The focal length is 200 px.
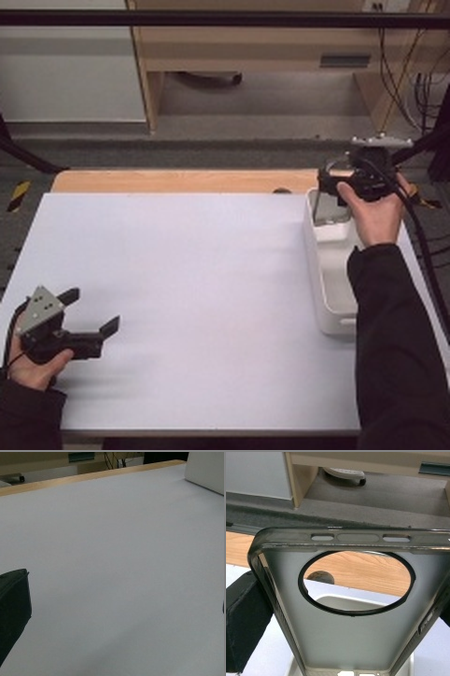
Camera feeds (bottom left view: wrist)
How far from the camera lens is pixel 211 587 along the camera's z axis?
21.5cm

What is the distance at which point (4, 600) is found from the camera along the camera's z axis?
71mm

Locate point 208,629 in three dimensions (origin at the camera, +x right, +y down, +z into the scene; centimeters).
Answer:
(8.3, 5.7, 17.7)

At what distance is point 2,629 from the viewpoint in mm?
70

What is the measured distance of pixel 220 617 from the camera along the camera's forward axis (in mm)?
188

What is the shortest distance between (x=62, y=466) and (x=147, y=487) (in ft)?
4.026

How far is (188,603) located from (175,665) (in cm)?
6.5

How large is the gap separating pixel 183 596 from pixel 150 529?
126 millimetres

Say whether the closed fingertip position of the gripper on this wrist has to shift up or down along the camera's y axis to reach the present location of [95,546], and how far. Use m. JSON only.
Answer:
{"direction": "up", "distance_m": 0.029}

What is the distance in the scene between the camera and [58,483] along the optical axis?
45.8 centimetres

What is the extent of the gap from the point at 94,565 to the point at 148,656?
112mm

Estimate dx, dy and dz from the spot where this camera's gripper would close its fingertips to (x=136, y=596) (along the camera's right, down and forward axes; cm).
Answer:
(1.8, 2.4, 8.6)

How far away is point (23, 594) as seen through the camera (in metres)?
0.085

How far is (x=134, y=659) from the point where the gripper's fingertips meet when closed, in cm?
7.6

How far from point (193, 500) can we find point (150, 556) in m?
0.202

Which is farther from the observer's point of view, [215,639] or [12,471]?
[12,471]

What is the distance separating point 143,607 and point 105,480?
33.6 cm

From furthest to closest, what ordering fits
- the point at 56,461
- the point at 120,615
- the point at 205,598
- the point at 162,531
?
1. the point at 56,461
2. the point at 162,531
3. the point at 205,598
4. the point at 120,615

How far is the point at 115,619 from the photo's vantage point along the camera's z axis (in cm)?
17.8

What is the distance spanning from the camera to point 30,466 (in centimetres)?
131.2

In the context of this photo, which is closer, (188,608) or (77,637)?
(77,637)

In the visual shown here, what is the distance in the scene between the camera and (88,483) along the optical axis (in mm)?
420

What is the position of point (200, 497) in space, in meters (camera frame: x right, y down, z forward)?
(0.173, -0.130, 0.398)

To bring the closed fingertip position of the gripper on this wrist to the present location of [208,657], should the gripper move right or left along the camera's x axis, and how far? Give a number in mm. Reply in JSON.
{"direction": "right", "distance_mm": 69}

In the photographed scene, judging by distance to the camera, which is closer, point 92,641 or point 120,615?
point 92,641

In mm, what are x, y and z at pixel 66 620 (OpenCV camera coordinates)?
(-39, 49, 173)

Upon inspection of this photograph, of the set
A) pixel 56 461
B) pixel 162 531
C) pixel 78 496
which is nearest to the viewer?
pixel 162 531
